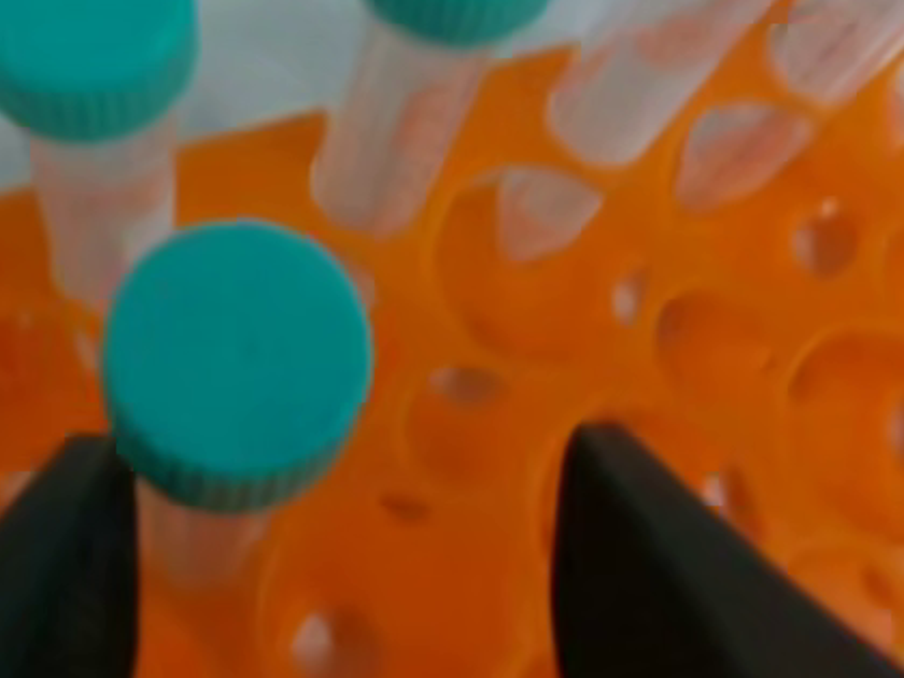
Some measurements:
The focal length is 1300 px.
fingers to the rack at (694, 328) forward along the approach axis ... 59 mm
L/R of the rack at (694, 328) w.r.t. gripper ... Right
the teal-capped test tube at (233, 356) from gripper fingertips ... 41 mm
